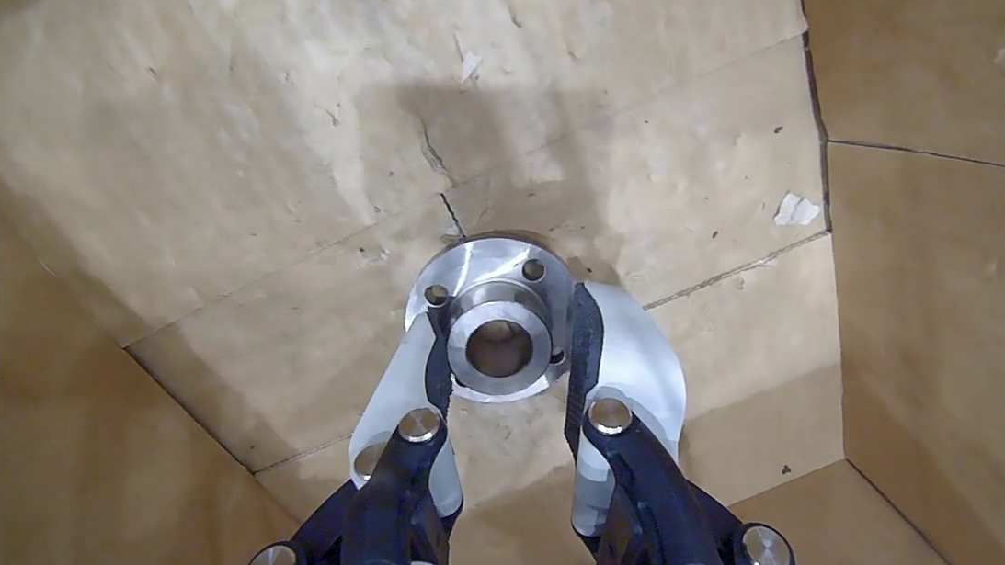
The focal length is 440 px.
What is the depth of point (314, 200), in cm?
12.0
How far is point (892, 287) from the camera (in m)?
0.125
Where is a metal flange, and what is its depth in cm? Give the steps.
Position in the image: (496, 329)
Endpoints: (483, 402), (494, 236)
Size in the image = sqrt((494 - 483)^2 + (402 - 236)^2) = 166 px
Real size: about 4.9 cm
Depth = focal length * real size / size in the image = 440 * 4.9 / 166 = 13.0 cm
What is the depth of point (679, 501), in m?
0.073
